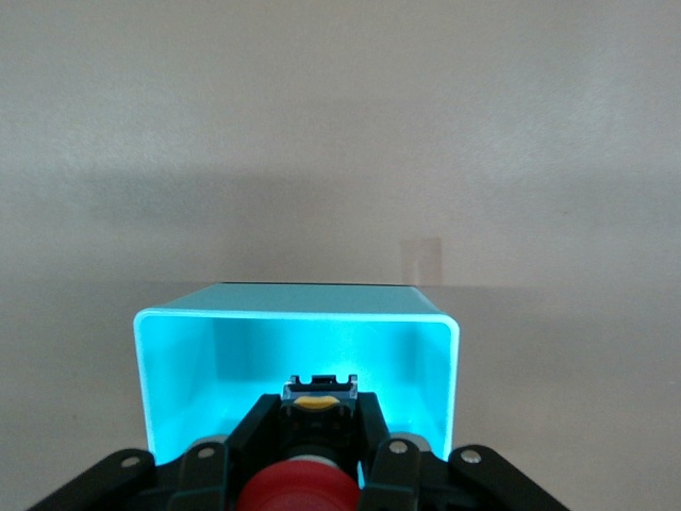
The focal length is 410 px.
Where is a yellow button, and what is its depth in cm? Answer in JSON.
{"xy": [305, 401], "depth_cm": 15.4}
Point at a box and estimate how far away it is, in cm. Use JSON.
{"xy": [220, 346], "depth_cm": 26.4}
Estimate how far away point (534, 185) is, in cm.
23.6
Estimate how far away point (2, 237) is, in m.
0.26
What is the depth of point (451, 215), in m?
0.24
